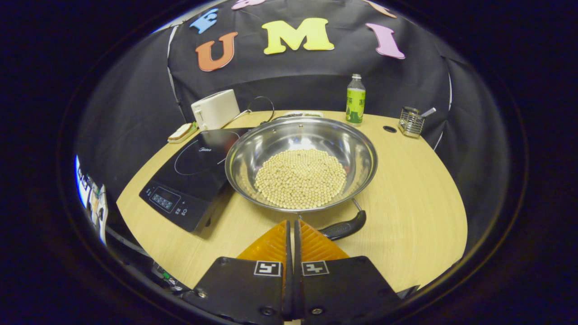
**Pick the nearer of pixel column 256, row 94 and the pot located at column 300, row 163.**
the pot located at column 300, row 163

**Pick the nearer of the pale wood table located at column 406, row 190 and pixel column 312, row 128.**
the pale wood table located at column 406, row 190

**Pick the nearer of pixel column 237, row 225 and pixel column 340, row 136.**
pixel column 237, row 225

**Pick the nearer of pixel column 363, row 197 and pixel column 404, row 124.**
pixel column 363, row 197

